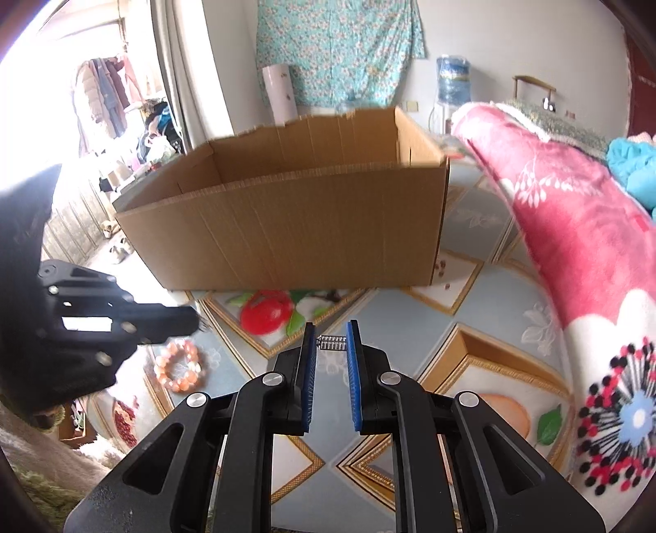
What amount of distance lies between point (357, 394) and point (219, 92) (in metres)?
1.924

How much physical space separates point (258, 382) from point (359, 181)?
0.386 ft

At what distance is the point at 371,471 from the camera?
0.114 m

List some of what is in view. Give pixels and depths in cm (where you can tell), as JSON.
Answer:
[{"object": "tiny gold trinket", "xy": [202, 324]}, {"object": "pink flowered blanket", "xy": [574, 230]}, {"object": "patterned floor mat", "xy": [414, 320], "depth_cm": 18.7}, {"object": "peach bead bracelet", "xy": [179, 367]}, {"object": "open cardboard box", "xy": [295, 238], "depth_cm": 17.9}]

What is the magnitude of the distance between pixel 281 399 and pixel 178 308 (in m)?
0.107

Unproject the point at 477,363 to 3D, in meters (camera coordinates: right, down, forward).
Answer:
(0.099, 0.065, 0.146)

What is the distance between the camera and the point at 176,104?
1.235 m

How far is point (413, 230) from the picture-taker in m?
0.164

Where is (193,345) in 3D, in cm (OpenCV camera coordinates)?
(-12.9, 6.9, 19.6)

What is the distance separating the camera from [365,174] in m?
0.137

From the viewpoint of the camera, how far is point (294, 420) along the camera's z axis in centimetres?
6.6

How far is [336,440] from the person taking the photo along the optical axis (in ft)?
0.434

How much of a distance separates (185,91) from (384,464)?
209.7cm

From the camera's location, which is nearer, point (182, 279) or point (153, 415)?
point (153, 415)

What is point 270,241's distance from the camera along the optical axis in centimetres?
18.2

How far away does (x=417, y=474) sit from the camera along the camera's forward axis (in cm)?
4.1

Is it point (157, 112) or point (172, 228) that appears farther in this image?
point (157, 112)

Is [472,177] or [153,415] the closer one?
[153,415]
